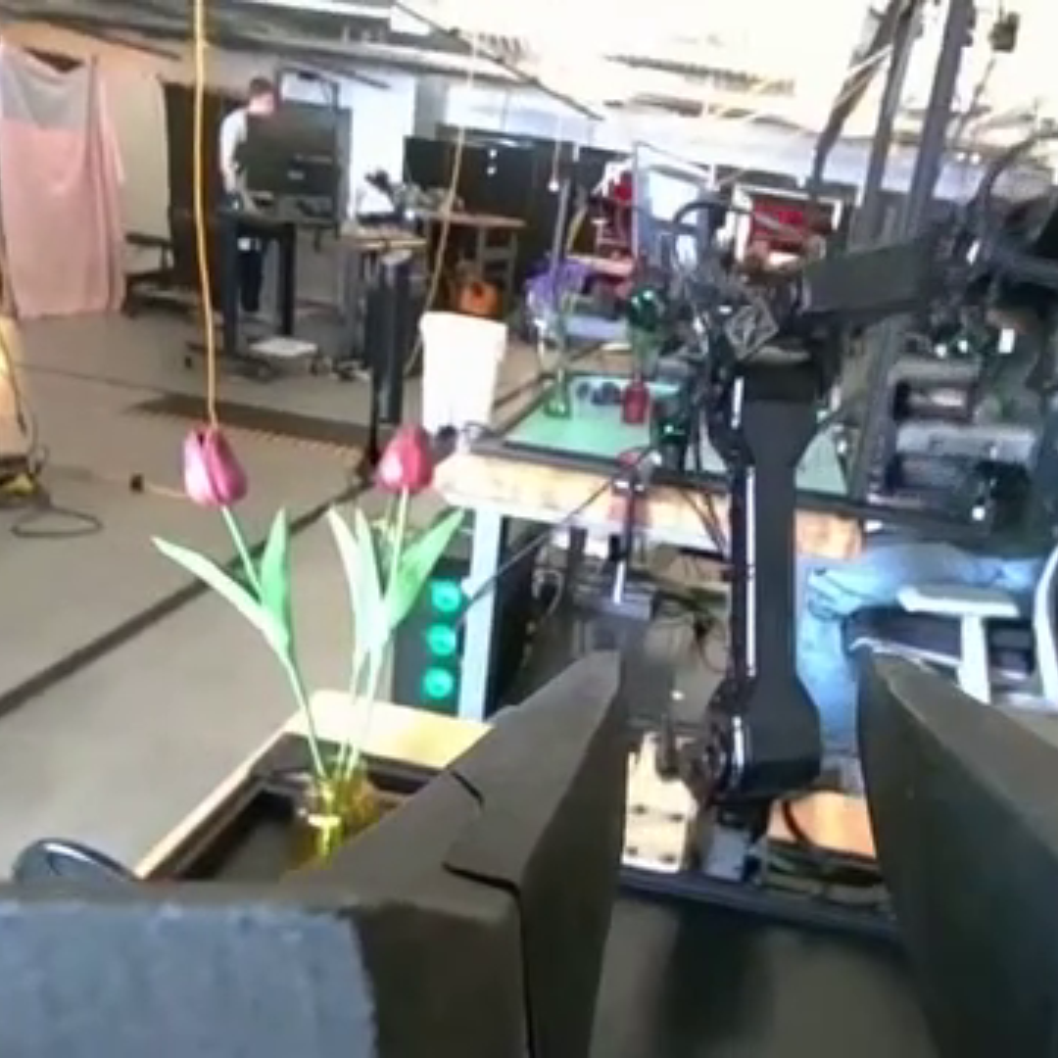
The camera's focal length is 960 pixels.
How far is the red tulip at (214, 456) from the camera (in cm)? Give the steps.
Actual span ≈ 4.7 cm
Endpoints: (214, 427), (214, 506)
Span in pixels = 506 - 427 = 79 px
Depth = focal length × actual span / span in pixels = 960 × 4.7 / 79 = 57.1 cm
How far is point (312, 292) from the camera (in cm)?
539.9
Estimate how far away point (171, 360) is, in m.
5.650
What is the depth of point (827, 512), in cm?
182.2
